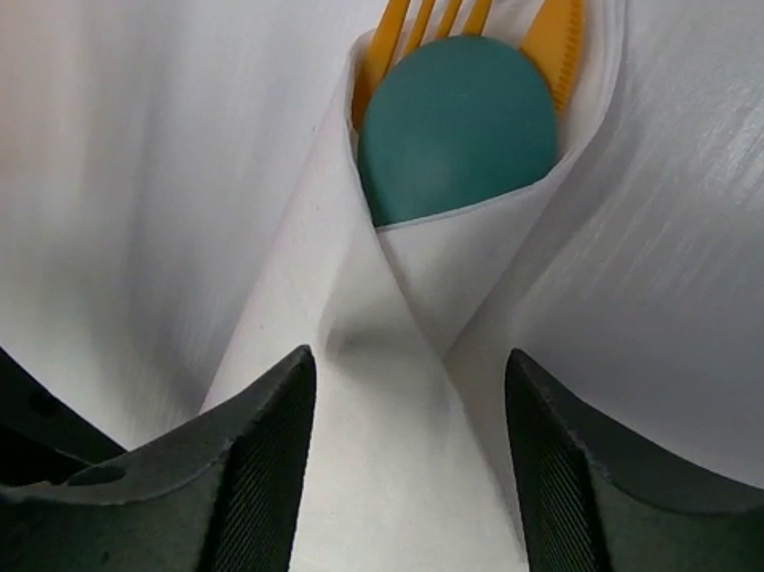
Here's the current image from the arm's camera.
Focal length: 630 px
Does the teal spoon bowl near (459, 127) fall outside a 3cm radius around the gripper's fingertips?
Yes.
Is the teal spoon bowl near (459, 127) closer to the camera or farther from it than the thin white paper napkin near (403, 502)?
closer
